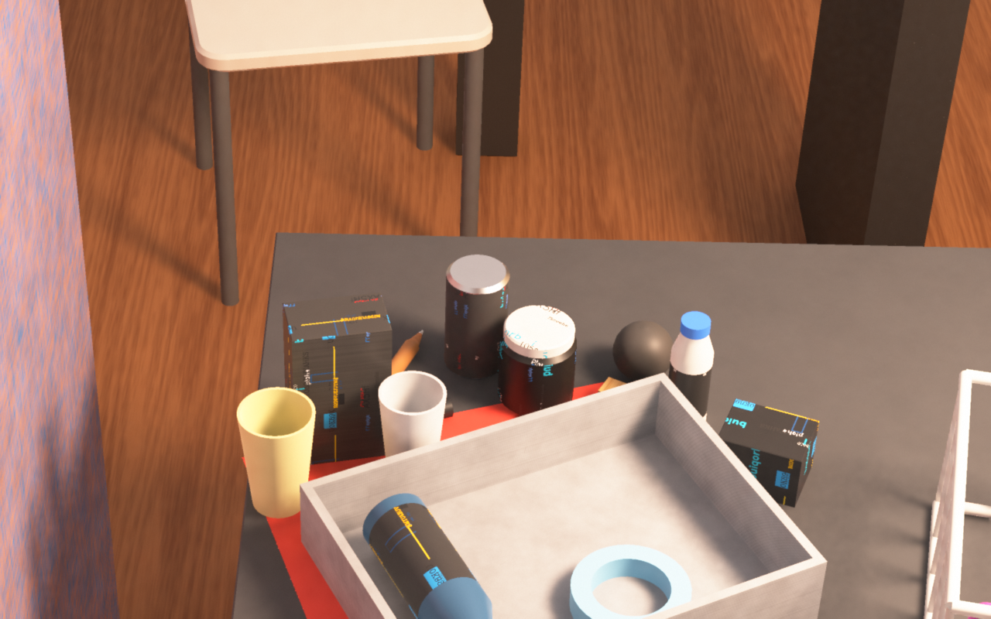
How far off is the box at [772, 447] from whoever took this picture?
around 2.22 m
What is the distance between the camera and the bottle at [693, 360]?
around 2.27 m
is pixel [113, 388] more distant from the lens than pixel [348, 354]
yes
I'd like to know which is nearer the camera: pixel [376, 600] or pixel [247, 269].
pixel [376, 600]
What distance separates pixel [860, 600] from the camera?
around 2.15 m
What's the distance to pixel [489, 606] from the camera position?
around 2.05 m
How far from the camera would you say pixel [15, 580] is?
around 2.22 m
